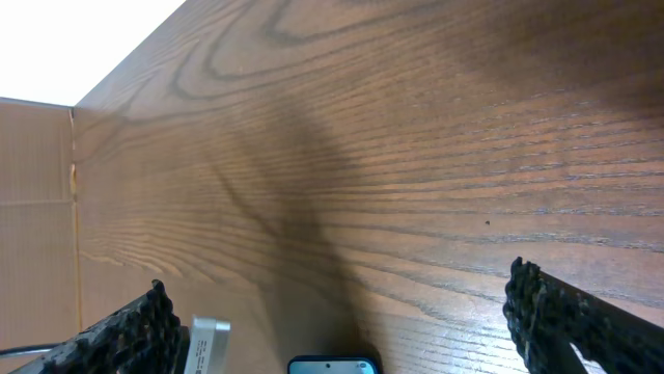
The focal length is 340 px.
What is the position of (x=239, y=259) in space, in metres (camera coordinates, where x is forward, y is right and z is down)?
(0.353, -0.094, 0.077)

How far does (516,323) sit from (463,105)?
0.150 m

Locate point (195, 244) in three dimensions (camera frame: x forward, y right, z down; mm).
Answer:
(413, -164, 73)

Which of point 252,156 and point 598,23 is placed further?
point 252,156

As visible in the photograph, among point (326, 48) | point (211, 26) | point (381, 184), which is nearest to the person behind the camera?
point (381, 184)

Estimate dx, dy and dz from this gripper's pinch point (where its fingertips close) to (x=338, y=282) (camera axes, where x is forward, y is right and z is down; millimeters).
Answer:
(172, 8, 42)

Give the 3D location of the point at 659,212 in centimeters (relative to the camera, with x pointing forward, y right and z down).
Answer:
(14.8, 14.7, 1.2)

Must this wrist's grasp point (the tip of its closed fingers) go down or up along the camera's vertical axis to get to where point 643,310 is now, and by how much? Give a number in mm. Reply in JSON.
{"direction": "down", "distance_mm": 22}

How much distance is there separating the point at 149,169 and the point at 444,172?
44.1cm

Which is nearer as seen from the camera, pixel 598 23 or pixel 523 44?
pixel 598 23

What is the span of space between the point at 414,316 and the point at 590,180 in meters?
0.130

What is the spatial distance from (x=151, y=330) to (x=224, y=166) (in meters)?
0.294

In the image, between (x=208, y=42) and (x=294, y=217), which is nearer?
(x=294, y=217)

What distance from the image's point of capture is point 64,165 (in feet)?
2.488

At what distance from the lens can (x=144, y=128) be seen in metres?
0.503

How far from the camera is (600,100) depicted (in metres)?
0.161

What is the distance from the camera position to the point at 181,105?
0.430 meters

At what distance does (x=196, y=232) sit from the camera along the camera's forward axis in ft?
1.346

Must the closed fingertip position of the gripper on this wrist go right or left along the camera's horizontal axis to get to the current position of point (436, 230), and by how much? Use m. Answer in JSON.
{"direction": "right", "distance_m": 0.069}

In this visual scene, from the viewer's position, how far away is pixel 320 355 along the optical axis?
0.281 metres

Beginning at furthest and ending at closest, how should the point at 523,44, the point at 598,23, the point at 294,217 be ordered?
the point at 294,217 → the point at 523,44 → the point at 598,23

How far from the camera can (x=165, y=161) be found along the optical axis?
1.514 ft

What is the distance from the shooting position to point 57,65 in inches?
22.35

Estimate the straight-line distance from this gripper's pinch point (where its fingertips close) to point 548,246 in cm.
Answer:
14.1

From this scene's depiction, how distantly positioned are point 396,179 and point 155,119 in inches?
15.65

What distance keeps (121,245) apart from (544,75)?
0.640m

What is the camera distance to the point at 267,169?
321 mm
